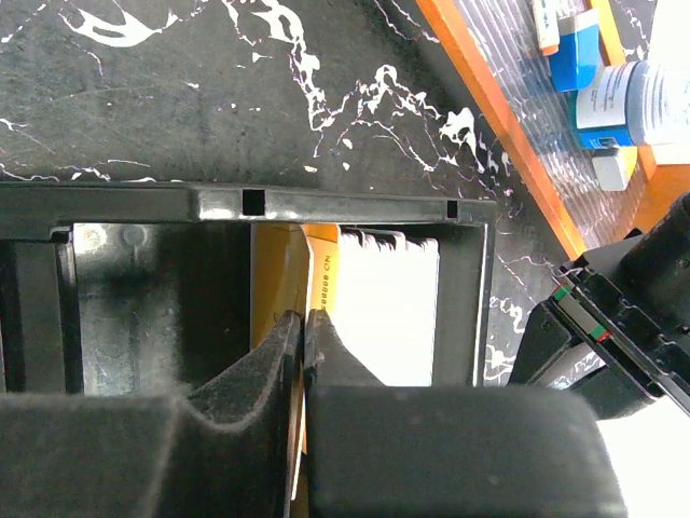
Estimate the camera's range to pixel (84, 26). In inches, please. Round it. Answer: about 6 inches
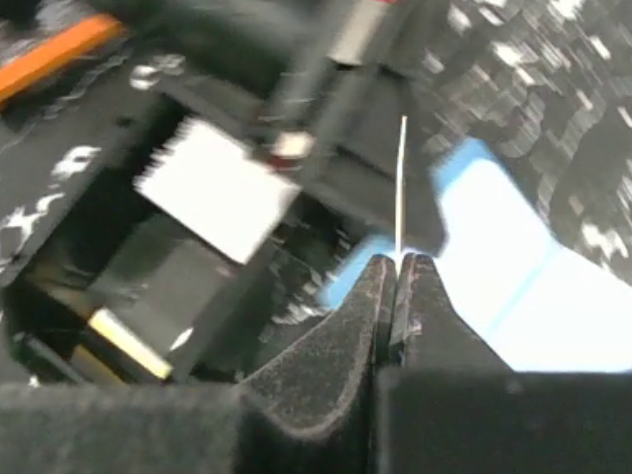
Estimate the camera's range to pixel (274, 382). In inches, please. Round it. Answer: about 3 inches
